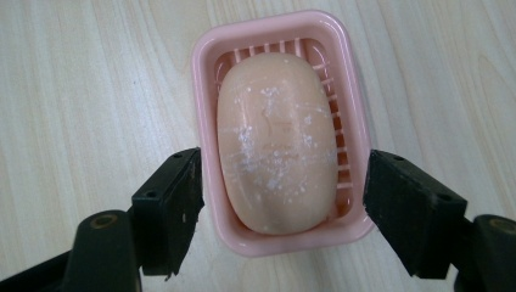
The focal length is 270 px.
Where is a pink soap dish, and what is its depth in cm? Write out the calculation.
Position in the image: (306, 33)
Opposite edges: (264, 18), (300, 249)
Size in the image = √((300 − 264)² + (249 − 18)²) = 234 px
True size ≈ 11.5 cm
Depth = focal length × true size / size in the image = 270 × 11.5 / 234 = 13.3 cm
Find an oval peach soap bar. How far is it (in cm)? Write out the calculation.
Position in the image: (274, 119)
Opposite edges: (265, 53), (288, 233)
Size in the image = √((288 − 265)² + (233 − 53)²) = 181 px
True size ≈ 8.7 cm
Depth = focal length × true size / size in the image = 270 × 8.7 / 181 = 13.0 cm
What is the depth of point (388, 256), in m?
0.157
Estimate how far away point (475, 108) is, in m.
0.159
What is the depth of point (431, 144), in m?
0.159
